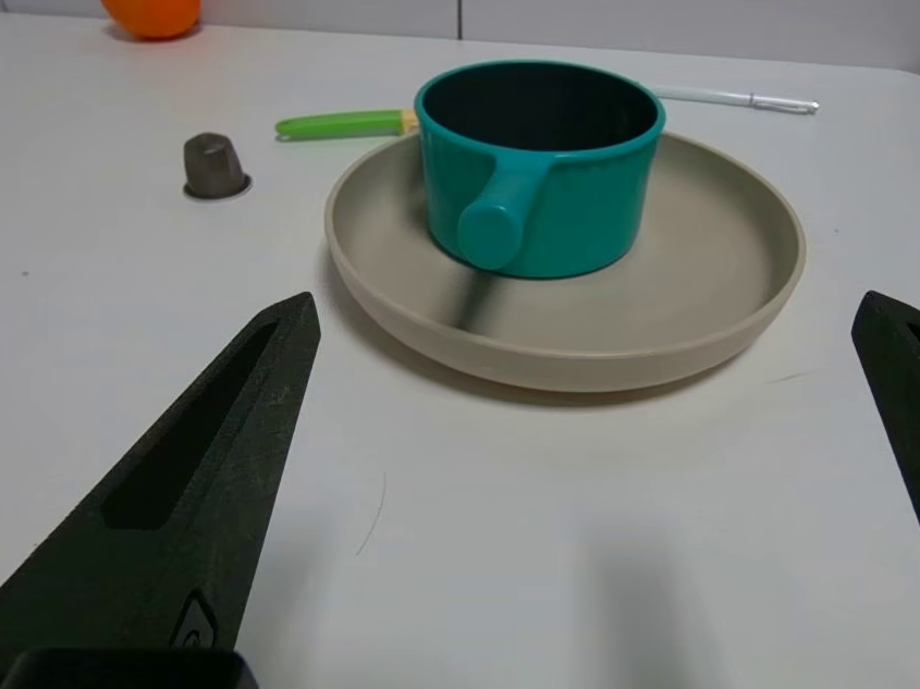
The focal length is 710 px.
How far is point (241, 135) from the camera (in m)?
0.444
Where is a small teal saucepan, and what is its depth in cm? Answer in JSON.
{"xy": [539, 130], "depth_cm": 38.5}
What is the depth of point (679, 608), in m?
0.207
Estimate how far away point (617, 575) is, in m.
0.214
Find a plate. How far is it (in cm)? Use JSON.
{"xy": [626, 328], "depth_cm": 30.2}
